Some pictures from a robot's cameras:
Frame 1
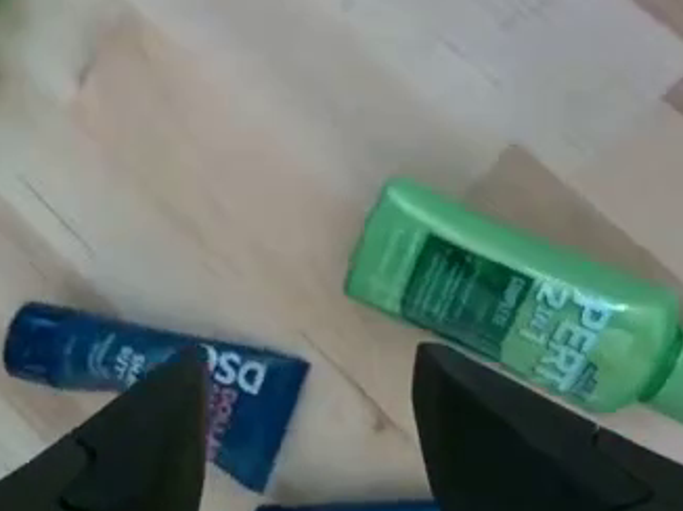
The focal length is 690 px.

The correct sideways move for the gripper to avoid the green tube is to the left.
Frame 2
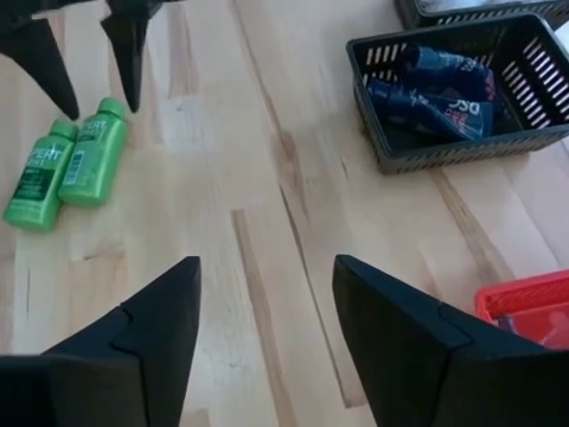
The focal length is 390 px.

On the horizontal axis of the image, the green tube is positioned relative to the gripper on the left.
